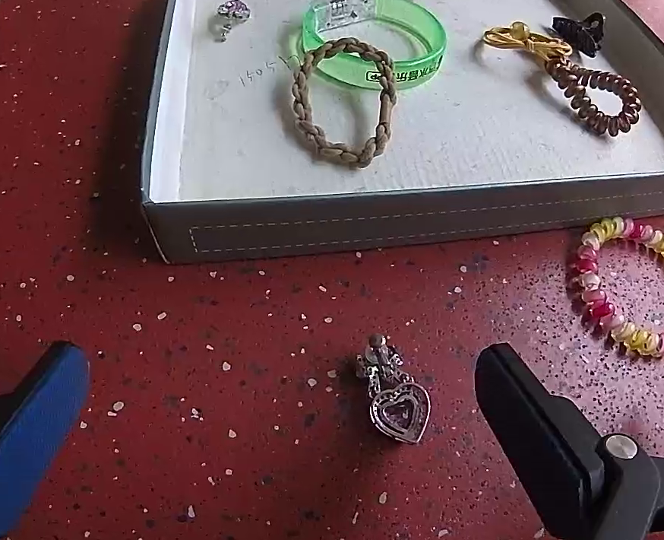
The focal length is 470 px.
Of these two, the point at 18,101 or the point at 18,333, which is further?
the point at 18,101

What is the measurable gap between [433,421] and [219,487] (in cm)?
6.7

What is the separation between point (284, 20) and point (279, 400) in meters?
0.199

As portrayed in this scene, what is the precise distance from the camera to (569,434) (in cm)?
7.7

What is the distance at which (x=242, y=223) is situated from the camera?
0.455 feet

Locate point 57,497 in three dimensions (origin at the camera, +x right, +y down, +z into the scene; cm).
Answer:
(-8.2, 7.4, 11.6)

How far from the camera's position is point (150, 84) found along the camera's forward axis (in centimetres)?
20.6

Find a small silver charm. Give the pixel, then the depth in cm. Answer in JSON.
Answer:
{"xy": [228, 17], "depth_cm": 21.9}

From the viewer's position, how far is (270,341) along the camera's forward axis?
14.9 centimetres

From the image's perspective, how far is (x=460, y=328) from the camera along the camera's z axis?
6.14 inches

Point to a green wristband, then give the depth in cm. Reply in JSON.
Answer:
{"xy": [420, 21], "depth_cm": 22.3}

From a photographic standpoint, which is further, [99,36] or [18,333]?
[99,36]

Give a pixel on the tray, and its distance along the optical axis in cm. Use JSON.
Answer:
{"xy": [444, 208], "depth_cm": 14.7}

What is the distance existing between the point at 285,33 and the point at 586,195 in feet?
0.556

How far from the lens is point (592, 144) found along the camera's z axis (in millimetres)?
204

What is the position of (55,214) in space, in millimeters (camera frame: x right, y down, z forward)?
(-112, -20, 165)

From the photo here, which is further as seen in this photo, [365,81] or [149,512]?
[365,81]

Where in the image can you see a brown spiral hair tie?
(598, 90)

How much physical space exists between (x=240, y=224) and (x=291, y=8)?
168mm

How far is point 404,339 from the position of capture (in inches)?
6.01

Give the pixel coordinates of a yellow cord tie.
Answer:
[522,41]

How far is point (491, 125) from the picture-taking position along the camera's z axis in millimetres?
201

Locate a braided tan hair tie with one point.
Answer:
[343, 101]
